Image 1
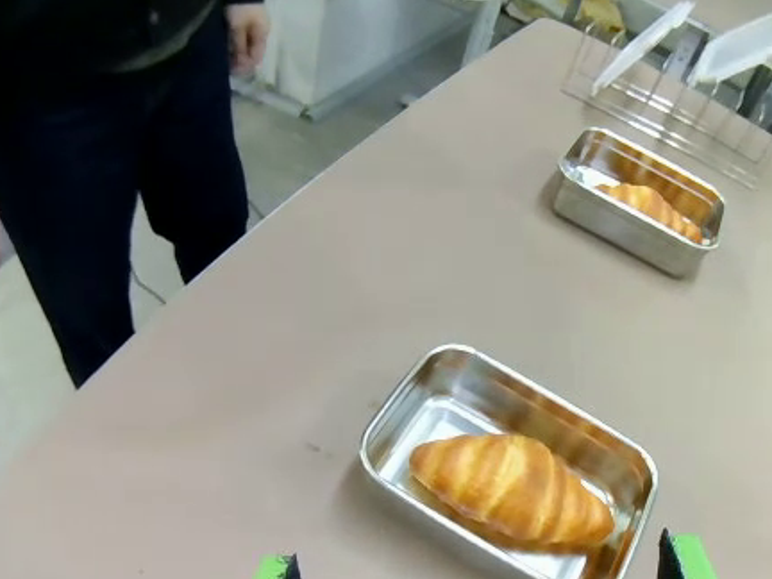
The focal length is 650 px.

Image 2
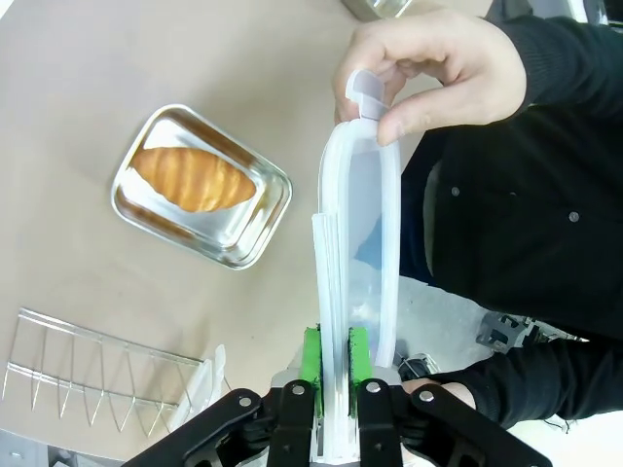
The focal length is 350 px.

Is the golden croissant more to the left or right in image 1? right
